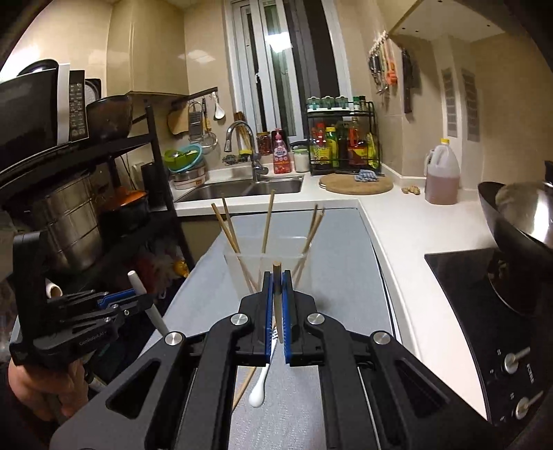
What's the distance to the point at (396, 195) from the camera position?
approx. 74.0 cm
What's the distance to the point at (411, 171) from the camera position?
approx. 75.6 cm
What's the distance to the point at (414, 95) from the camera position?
approx. 60.2 cm
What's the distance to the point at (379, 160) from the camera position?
approx. 102.6 cm
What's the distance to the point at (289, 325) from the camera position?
approx. 7.9 cm
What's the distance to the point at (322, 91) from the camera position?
approx. 114.4 cm
